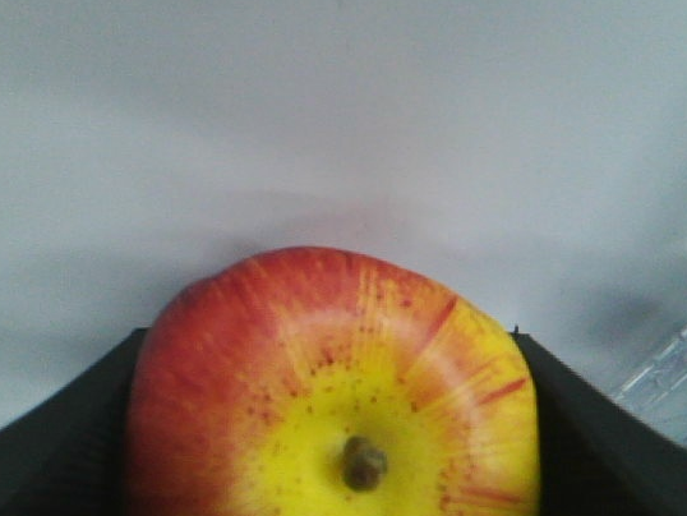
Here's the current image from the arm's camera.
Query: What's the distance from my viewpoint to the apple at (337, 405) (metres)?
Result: 0.096 m
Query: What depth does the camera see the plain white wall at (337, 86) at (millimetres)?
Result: 116 mm
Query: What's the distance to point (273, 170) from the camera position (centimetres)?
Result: 12.6 cm
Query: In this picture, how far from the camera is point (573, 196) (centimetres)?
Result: 15.2 cm
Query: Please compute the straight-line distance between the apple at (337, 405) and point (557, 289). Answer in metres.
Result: 0.100 m
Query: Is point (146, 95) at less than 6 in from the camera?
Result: yes
